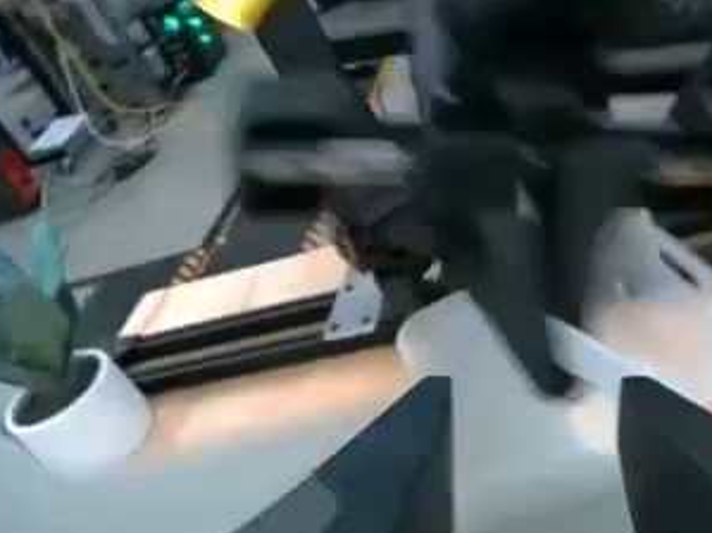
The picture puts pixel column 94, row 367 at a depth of 71.1 centimetres.
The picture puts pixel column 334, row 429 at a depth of 63.1 centimetres.
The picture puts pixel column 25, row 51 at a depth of 388.3 centimetres.
